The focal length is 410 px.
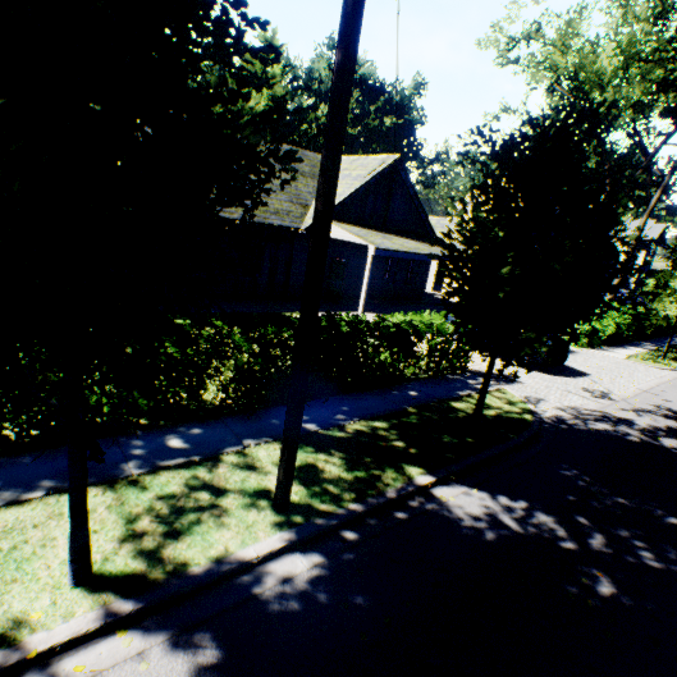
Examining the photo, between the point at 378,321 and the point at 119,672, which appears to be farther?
the point at 378,321

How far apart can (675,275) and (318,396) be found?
18516mm

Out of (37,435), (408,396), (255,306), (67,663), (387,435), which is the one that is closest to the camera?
(67,663)

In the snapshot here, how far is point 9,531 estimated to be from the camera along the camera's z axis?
14.9 feet

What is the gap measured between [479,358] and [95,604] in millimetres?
13608

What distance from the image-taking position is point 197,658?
373cm

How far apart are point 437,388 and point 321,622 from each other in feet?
24.9

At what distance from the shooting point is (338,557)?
5.12 m

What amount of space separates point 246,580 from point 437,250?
18.6 m

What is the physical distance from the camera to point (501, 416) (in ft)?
32.7

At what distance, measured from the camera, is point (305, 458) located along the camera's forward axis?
686 cm

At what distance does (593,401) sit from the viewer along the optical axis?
1245 cm

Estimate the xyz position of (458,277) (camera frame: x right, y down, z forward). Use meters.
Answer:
(2.39, -1.24, 8.16)

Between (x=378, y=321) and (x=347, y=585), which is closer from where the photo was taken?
(x=347, y=585)

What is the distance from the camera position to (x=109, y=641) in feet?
12.3

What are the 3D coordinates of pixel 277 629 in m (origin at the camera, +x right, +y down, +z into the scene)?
(-0.61, 2.88, 4.11)

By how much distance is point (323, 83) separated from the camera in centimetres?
7047

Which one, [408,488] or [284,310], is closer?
[408,488]

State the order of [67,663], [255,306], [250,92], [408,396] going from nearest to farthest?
[250,92], [67,663], [408,396], [255,306]

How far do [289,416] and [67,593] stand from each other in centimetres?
277

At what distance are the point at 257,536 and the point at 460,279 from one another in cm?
605

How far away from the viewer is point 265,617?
421 cm

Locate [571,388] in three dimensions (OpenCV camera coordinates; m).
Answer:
(7.47, 1.58, 13.26)
